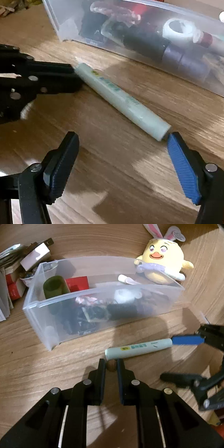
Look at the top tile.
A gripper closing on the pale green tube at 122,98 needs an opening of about 0.6 in.
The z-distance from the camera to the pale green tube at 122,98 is 5.3 in.
